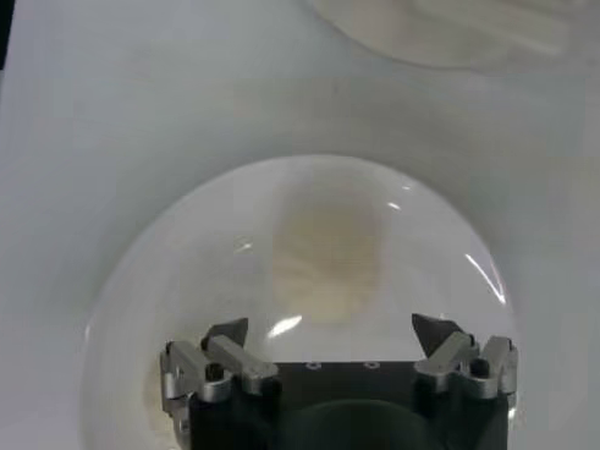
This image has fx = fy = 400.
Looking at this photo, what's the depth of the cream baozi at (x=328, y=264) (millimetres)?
approx. 296mm
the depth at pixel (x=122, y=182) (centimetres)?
approx. 28.0cm
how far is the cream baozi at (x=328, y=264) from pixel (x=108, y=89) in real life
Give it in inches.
approx. 7.7in
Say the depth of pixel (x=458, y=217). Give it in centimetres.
approx. 29.2cm
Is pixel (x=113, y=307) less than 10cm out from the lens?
no
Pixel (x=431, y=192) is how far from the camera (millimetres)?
approx. 289mm
